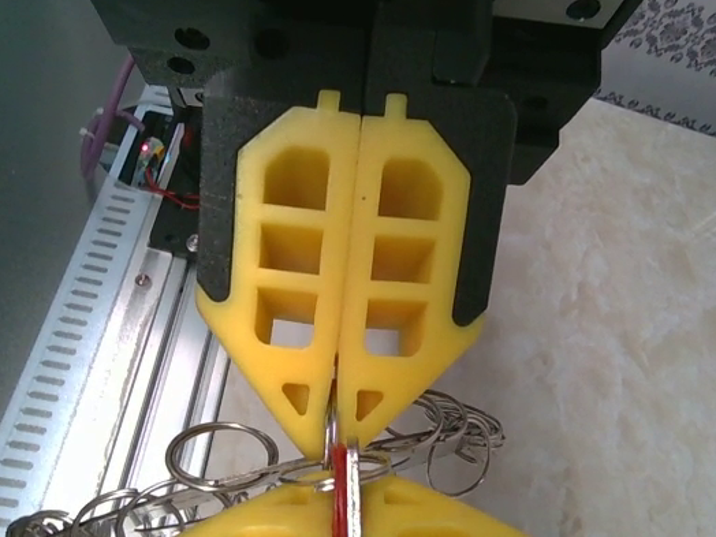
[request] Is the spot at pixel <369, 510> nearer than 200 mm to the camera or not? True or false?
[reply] true
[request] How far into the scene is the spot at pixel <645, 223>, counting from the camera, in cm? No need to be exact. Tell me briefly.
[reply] From the lens, the spot at pixel <645, 223> is about 58 cm away.
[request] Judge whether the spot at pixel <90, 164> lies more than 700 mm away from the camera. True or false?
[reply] false
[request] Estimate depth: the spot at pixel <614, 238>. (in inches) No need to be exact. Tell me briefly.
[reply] The spot at pixel <614, 238> lies at roughly 22 in from the camera.
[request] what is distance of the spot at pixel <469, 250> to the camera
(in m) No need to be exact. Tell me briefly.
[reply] From where the picture was taken, the spot at pixel <469, 250> is about 0.09 m away.
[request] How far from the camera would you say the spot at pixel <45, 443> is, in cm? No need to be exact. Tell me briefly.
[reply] The range from the camera to the spot at pixel <45, 443> is 33 cm.
